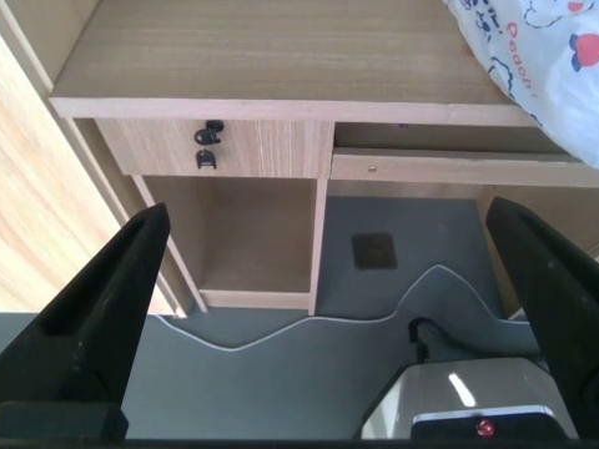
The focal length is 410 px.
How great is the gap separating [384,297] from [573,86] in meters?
0.780

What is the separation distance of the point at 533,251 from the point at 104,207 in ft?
1.972

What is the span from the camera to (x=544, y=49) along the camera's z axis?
36.7 centimetres

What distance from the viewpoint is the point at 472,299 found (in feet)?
3.539

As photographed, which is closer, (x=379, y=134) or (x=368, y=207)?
(x=379, y=134)

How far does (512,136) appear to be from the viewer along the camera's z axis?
21.60 inches

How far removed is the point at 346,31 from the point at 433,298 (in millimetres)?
766

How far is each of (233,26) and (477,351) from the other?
0.914m

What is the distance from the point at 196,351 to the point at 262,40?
2.446 feet

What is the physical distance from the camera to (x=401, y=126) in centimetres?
53.6

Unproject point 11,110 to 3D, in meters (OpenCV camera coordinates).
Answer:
(-0.324, -0.129, 0.453)

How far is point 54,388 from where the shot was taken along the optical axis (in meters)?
0.070

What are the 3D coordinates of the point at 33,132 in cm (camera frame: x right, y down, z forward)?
(-31.7, -10.9, 47.9)

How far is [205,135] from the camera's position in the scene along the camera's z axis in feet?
1.541

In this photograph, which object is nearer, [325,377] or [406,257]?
[325,377]

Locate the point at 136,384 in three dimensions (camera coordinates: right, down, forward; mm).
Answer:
(-381, 375, 942)

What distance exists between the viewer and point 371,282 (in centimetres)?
109.6

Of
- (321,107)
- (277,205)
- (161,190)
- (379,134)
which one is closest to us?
(321,107)

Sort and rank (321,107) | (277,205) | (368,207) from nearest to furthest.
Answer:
(321,107) → (277,205) → (368,207)

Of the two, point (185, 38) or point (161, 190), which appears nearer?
point (185, 38)

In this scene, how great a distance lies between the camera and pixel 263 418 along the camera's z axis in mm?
904

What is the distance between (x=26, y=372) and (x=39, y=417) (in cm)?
1.2

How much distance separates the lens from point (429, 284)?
109.7cm
